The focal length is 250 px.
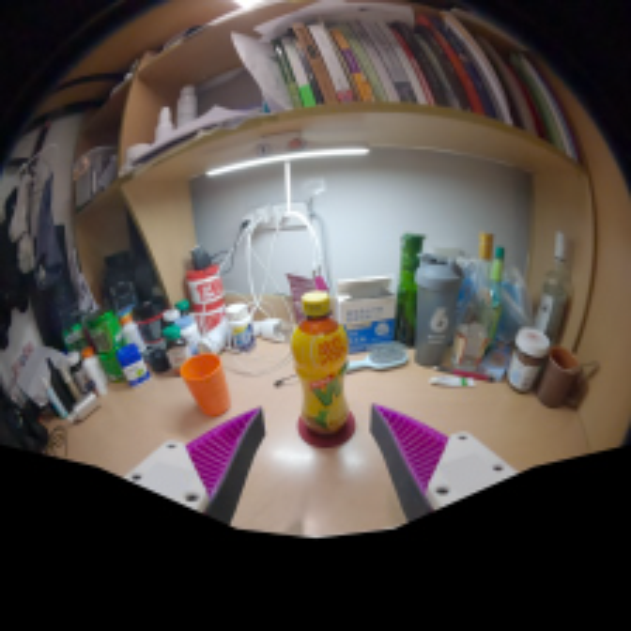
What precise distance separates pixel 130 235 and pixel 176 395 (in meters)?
0.72

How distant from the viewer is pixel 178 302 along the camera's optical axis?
0.60 m

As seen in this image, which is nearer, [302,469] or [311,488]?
[311,488]

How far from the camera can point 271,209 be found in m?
0.68

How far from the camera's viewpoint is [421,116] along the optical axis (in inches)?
8.86

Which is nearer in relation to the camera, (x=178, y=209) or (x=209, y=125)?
(x=209, y=125)

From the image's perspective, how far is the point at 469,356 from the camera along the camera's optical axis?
419 mm

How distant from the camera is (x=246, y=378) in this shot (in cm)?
48.3

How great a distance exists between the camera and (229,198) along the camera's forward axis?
0.70 metres

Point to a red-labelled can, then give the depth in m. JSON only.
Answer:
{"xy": [204, 291], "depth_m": 0.609}

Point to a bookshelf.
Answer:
(367, 71)

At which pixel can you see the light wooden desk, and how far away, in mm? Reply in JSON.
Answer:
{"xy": [311, 480], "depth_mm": 273}

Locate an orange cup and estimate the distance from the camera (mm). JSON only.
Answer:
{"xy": [207, 384], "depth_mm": 347}

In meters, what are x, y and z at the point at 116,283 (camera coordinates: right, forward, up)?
(-0.602, 0.548, 0.093)

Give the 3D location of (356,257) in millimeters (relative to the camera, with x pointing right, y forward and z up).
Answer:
(117, 713, 167)

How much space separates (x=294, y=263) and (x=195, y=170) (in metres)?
0.41

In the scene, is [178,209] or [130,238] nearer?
[178,209]

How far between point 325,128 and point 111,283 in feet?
2.31

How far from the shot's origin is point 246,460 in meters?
0.10

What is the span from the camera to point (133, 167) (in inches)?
10.02

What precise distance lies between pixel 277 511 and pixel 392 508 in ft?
0.47
